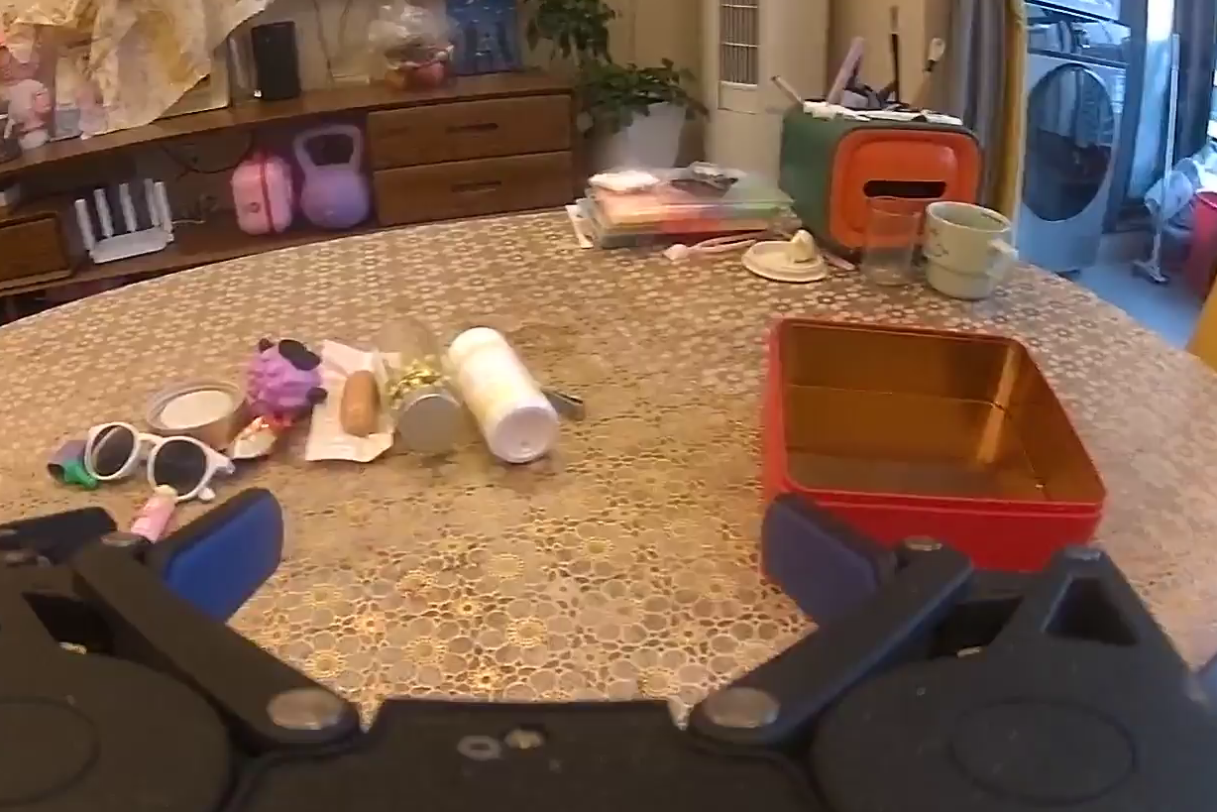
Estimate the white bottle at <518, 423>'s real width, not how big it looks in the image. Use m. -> about 0.042 m
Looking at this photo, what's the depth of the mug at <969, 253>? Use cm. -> about 59.4 cm
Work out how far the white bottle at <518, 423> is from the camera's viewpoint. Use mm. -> about 434 mm
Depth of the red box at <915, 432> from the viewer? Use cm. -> about 44.6 cm
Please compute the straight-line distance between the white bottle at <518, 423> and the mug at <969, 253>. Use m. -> about 0.461 m
